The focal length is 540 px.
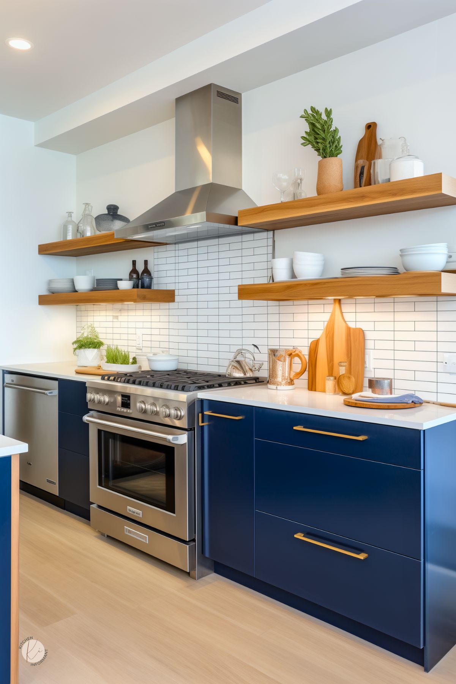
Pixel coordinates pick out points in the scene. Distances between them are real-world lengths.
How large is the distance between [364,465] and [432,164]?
4.75 ft

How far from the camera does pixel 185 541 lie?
2834mm

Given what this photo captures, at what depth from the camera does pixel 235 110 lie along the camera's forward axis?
344 cm

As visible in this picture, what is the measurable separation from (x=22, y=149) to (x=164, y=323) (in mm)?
2009

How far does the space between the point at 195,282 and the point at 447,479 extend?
2196 millimetres

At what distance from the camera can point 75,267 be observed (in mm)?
4996

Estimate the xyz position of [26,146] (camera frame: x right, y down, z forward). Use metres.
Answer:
(-1.71, -1.66, 4.58)

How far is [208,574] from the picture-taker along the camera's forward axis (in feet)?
9.46

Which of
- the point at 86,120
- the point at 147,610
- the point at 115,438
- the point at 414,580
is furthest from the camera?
the point at 86,120

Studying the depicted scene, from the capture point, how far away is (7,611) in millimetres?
1768

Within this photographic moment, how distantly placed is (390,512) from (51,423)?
2.64 metres

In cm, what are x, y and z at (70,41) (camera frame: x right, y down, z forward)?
(-94, -179, 321)

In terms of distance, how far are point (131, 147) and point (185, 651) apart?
3581 millimetres

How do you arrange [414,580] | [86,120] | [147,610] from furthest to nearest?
[86,120]
[147,610]
[414,580]

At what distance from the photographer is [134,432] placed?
3.09 meters

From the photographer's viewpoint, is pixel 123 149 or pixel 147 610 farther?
pixel 123 149

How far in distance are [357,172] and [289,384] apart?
116 cm

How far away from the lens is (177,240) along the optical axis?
3801mm

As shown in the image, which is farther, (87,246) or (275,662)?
(87,246)

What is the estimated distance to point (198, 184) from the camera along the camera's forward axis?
343 cm

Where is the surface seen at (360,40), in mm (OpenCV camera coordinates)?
(672, -1527, 2734)

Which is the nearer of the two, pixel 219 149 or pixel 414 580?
pixel 414 580

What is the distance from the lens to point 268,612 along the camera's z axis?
249 centimetres
